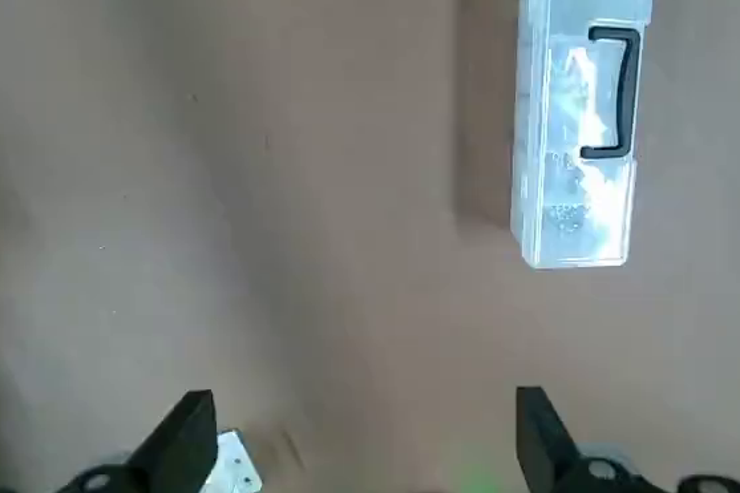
1. Relative to the hand, does the black handle seen at 626,96 fall on the left or right?
Right
2. How much more forward travel do the fingers need to be level with the black handle seen at 626,96?
0.360m
3. Looking through the gripper camera, what's the vertical distance between the gripper's aim line and the black handle seen at 626,96?
Up by 0.125m
